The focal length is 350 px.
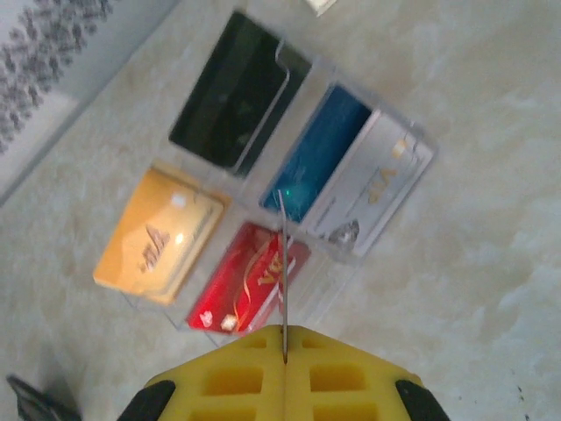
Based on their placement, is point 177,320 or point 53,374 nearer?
point 177,320

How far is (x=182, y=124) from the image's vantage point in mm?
207

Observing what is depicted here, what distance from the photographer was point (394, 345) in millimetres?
231

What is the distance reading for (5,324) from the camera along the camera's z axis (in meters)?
0.551

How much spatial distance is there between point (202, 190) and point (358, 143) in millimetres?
103

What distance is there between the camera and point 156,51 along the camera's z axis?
419 millimetres

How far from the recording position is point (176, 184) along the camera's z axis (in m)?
0.218

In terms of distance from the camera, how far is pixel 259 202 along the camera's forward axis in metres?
0.214

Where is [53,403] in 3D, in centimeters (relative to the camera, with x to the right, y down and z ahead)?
(-26.2, 21.8, 39.3)

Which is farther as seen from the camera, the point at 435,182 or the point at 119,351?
the point at 119,351

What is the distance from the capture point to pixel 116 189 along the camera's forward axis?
16.88 inches

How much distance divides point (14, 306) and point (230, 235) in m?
0.525

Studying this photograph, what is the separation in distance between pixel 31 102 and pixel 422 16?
518 mm

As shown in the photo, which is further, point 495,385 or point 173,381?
point 495,385

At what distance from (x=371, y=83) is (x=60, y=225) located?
46.9cm

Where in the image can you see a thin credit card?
[282, 264]

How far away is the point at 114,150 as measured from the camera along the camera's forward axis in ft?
1.450

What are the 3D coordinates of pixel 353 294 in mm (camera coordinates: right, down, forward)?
(53, 58, 250)
